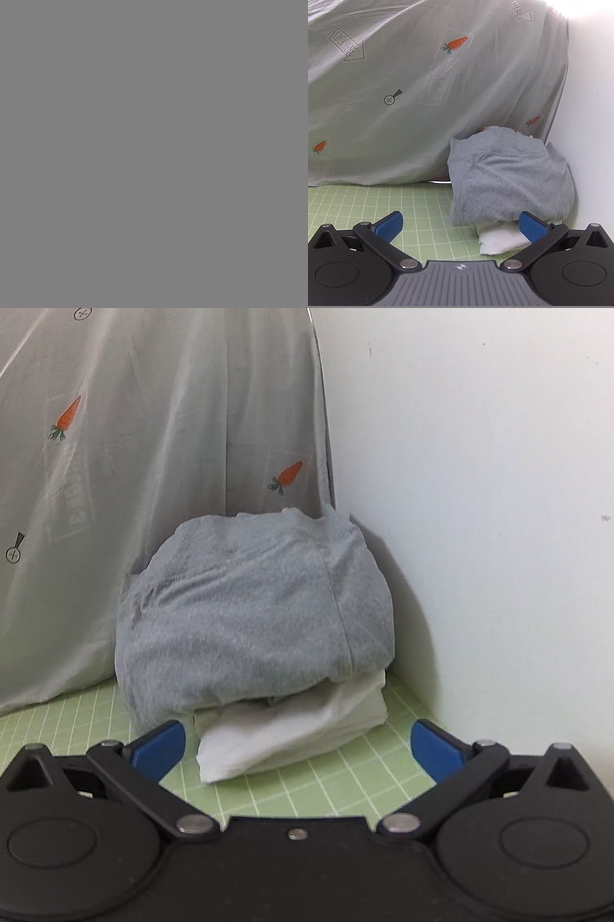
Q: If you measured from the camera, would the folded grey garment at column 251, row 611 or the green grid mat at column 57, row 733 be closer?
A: folded grey garment
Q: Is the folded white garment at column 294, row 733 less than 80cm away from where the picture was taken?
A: yes
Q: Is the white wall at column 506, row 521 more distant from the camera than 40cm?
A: no
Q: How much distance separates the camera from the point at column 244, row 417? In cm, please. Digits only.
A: 44.5
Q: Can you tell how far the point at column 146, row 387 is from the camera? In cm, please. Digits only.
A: 37.6
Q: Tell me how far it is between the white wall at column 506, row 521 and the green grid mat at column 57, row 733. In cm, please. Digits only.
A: 67.1
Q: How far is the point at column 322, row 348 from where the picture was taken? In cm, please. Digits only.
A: 40.4
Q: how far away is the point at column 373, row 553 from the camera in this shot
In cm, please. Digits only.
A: 46.8
